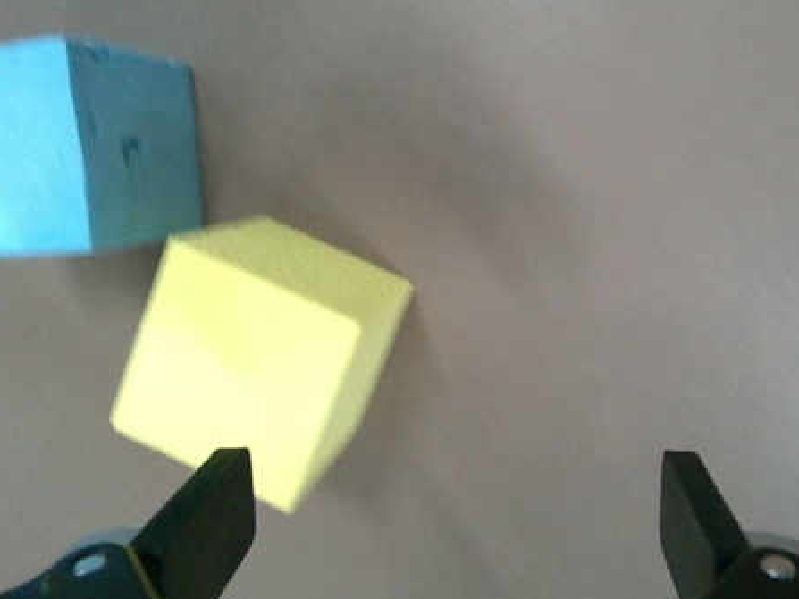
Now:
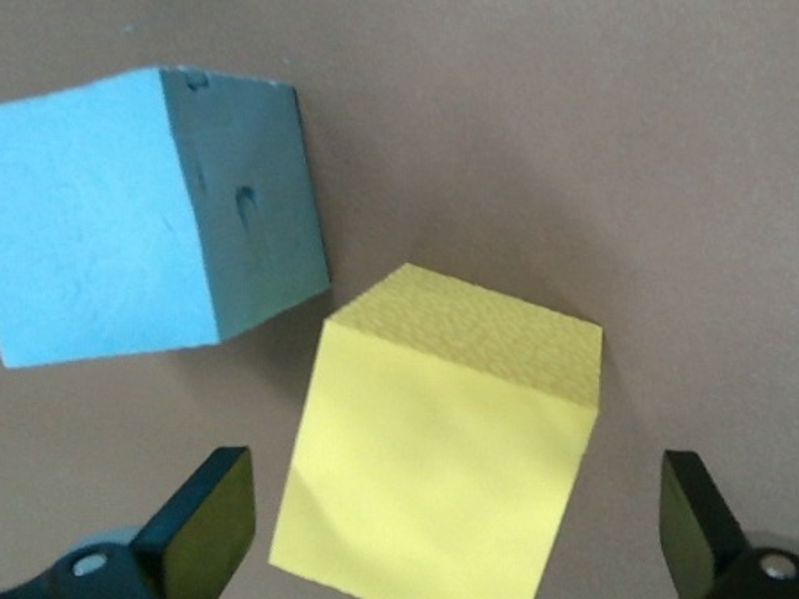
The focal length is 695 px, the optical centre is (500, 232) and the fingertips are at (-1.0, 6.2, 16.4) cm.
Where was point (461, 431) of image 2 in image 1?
[265, 333]
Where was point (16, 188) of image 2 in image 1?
out of view
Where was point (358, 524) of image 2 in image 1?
[178, 399]
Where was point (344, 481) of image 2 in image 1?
[170, 365]
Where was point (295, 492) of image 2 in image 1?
[133, 370]
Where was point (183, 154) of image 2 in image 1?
[78, 106]
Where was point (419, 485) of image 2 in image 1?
[227, 372]
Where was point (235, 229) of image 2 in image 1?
[118, 170]
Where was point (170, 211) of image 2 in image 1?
[64, 149]
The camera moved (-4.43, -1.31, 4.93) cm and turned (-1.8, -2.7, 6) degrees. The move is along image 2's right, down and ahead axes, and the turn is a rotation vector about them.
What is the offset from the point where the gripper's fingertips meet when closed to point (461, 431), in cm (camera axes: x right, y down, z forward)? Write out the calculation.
Match in image 1: (265, 333)
Lens distortion: small
Corrected for the turn = (265, 333) rotated by (1.8, 2.7, -6) degrees = (312, 331)
Disparity in x = 312 - 461 = -149 px
Pixels from centre = 312 - 500 = -188 px
Depth = (focal length * move right - pixels from centre * move ahead) / disparity = (695 * (-4.43) - (-188) * 4.93) / (-149) = (-3078.85 - (-926.84)) / (-149) = -2152.01 / (-149) = 14.4 cm
Right of the camera = (x - centre x) * depth / focal length = (461 - 500) * 14.4 / 695 = -0.8 cm
Down from the camera = (y - centre y) * depth / focal length = (431 - 232) * 14.4 / 695 = 4.1 cm
Offset = (right, down, depth) - fingertips = (-0.8, 4.1, 14.4) - (-1.0, 6.2, 16.4) = (0.2, -2.1, -2.0) cm
Would closing now pinch that exact spot? no
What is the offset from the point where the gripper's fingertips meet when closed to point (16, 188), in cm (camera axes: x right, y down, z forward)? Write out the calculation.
Match in image 1: out of view, so can't triangulate
Depth ≈ 15.4 cm
Right of the camera ≈ -10.9 cm
Down from the camera ≈ -1.0 cm
Offset = (right, down, depth) - fingertips = (-10.9, -1.0, 15.4) - (-1.0, 6.2, 16.4) = (-9.9, -7.2, -1.0) cm
Would closing now pinch that exact spot? no
